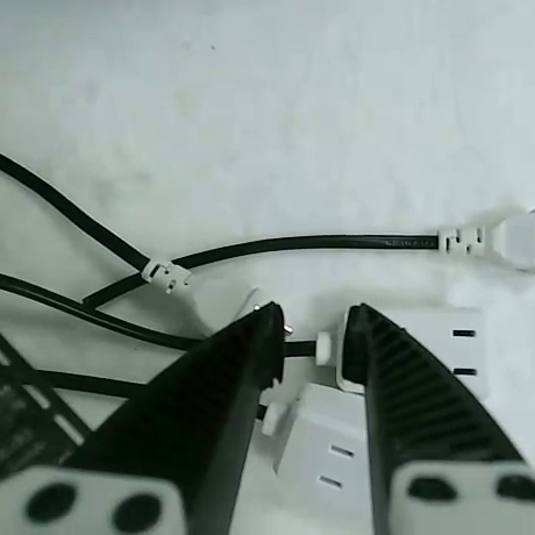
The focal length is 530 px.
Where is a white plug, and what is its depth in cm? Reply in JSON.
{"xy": [515, 241], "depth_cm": 19.0}
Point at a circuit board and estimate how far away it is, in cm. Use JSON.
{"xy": [4, 423], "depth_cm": 17.7}
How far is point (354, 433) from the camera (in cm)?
17.2
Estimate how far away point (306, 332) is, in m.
0.191
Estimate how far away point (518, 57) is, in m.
0.215
